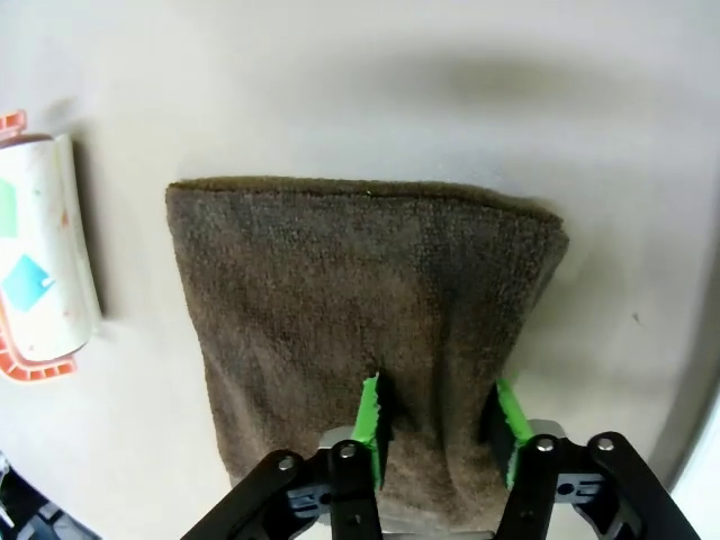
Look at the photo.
viewer distance to the spot at (642,342) (millimeters) = 121
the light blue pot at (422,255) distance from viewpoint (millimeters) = can't see any light blue pot
further back: the brown cloth at (360,282) or the spot at (180,417) = spot at (180,417)
